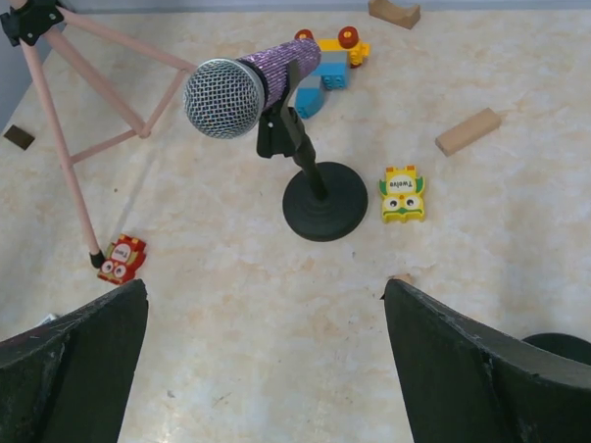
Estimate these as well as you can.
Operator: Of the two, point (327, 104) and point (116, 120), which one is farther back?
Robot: point (116, 120)
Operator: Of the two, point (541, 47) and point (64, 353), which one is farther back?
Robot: point (541, 47)
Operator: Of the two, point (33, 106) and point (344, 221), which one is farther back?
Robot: point (33, 106)
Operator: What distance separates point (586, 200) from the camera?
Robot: 47.8 cm
